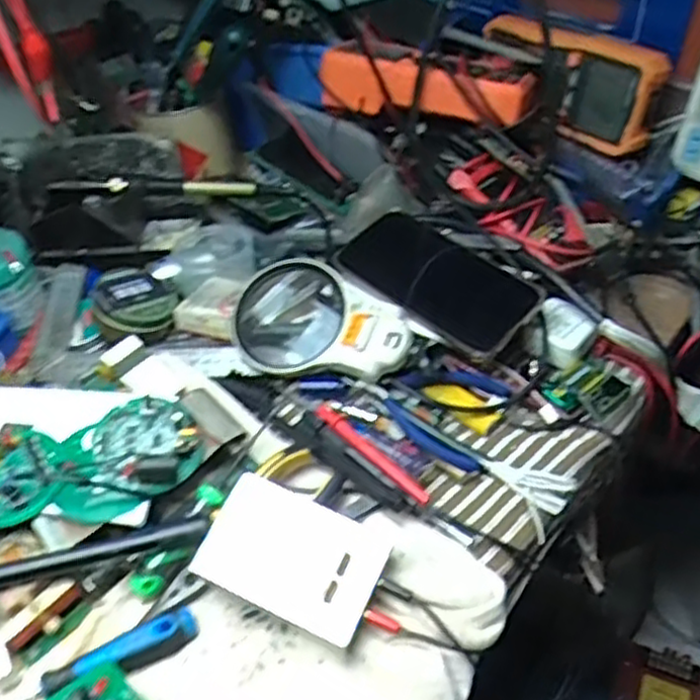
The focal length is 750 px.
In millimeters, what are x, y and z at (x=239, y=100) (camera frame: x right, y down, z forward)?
(-107, -240, 719)

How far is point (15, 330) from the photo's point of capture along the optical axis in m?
0.621

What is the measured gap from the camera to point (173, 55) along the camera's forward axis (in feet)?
2.211

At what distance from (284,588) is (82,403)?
7.95 inches

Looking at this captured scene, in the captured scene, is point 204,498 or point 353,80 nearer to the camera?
point 204,498

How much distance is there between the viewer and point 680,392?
615 mm

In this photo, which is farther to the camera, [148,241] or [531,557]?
[148,241]

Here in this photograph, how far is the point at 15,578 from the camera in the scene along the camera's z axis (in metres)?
0.444

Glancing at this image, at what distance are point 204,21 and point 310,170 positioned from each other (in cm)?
15.7

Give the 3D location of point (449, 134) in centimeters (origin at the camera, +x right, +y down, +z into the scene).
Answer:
(8.7, -19.0, 65.5)

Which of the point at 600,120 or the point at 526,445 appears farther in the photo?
the point at 600,120

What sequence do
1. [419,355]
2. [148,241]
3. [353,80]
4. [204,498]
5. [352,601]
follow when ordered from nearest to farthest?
[352,601] < [204,498] < [419,355] < [353,80] < [148,241]

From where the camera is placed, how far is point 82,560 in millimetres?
451

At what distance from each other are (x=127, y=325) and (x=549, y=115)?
1.311 ft

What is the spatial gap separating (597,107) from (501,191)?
117mm

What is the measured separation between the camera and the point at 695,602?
1006 millimetres

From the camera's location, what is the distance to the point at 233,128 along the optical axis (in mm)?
757

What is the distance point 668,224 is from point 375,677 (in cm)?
47.0

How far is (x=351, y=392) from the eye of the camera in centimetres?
57.0

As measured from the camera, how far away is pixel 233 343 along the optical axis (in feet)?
1.954

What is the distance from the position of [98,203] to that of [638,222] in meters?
0.471

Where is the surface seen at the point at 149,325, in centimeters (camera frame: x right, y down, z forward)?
(-16.0, -2.0, 59.4)

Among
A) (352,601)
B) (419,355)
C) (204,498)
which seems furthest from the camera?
(419,355)
